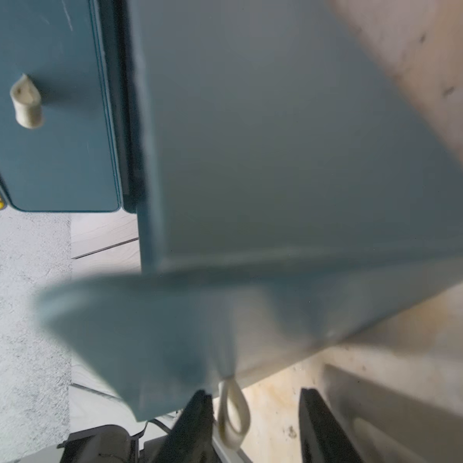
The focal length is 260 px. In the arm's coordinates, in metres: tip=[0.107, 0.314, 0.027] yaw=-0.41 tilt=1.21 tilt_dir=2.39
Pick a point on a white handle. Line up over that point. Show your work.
White handle: at (235, 439)
Spot straight below the gripper: (270, 391)
Error right in the image ≈ 0.003 m
Error up in the image ≈ -0.012 m
Image right, in the arm's axes = (cos(yaw), sin(yaw)) = (cos(-0.41), sin(-0.41)) = (0.917, -0.399)
Image up, in the arm's axes = (-sin(yaw), cos(yaw)) = (0.399, 0.917)
Move = error right * image right + error up * image up = 0.003 * (0.917, -0.399) + (-0.012) * (0.399, 0.917) = (-0.002, -0.012) m
Target = tip + move = (0.107, 0.314) + (-0.002, -0.012) = (0.105, 0.302) m
Distance to move = sqrt((-0.002)^2 + (-0.012)^2) = 0.012 m
Lined up already (within 0.02 m)? 0.012 < 0.02, so yes
